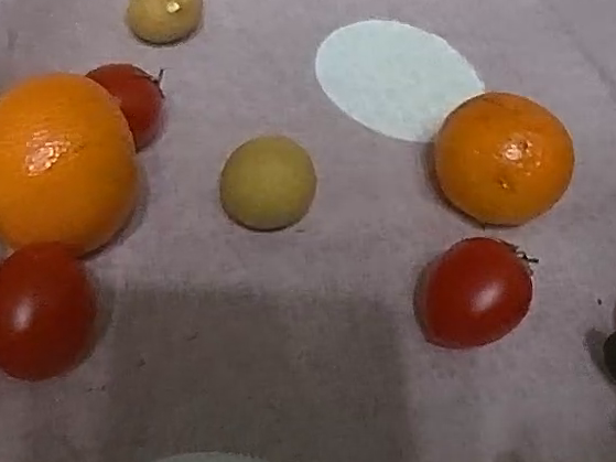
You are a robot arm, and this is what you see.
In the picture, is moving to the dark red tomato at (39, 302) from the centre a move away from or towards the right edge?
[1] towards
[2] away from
[2]
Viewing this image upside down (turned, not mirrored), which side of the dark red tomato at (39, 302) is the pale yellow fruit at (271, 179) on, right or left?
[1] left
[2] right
[1]
